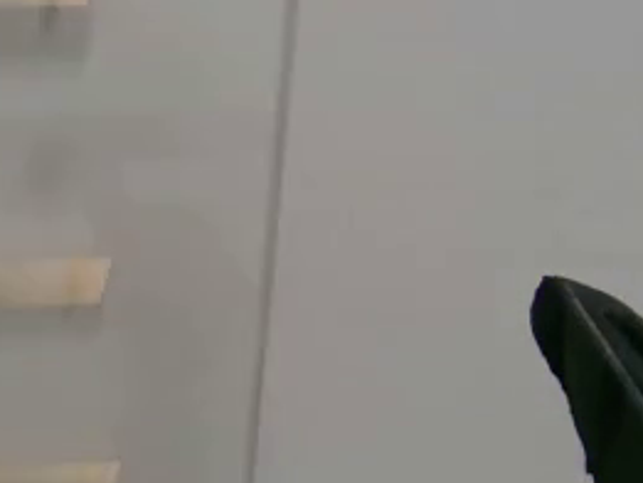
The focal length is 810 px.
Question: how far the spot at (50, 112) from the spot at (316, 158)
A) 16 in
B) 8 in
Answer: B)

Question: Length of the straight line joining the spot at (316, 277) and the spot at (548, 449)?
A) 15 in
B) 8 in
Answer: A)

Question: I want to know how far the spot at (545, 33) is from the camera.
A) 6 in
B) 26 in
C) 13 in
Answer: B)

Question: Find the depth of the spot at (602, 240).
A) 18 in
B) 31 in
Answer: B)

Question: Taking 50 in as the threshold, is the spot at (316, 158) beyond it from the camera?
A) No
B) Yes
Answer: A)

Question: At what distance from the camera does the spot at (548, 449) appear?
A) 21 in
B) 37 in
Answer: B)

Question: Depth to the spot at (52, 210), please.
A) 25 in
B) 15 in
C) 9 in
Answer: A)

